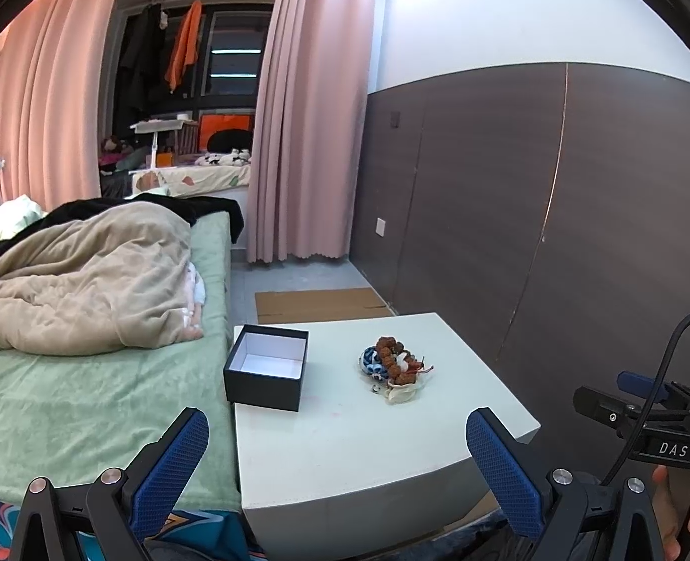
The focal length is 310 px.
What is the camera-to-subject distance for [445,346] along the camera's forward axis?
56.4 centimetres

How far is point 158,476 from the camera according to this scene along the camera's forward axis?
64 mm

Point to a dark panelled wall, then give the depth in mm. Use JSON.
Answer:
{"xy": [558, 221], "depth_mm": 671}

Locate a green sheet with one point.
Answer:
[57, 397]

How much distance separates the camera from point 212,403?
378 millimetres

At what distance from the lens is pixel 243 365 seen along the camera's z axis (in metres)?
0.450

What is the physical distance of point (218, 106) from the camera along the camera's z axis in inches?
87.99

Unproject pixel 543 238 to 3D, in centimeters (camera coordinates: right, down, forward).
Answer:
(54.8, -13.2, 72.4)

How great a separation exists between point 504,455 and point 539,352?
32.81 inches

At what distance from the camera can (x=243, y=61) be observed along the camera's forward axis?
219.0cm

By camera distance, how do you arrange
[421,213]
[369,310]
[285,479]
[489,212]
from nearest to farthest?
[285,479]
[489,212]
[421,213]
[369,310]

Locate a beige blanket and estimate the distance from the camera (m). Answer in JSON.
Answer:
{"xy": [82, 282], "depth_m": 0.504}

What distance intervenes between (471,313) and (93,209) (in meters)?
1.288

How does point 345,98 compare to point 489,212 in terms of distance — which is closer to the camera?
point 489,212

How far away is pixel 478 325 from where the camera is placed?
3.242 ft

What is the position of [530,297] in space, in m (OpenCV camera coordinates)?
(0.534, 0.035, 0.777)

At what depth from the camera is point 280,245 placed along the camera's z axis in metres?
1.885

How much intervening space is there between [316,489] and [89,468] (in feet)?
0.954

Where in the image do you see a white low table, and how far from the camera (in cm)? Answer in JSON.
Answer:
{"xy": [362, 447], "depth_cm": 34.0}

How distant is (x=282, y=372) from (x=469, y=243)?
2.761 ft

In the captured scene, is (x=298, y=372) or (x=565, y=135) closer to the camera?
(x=298, y=372)
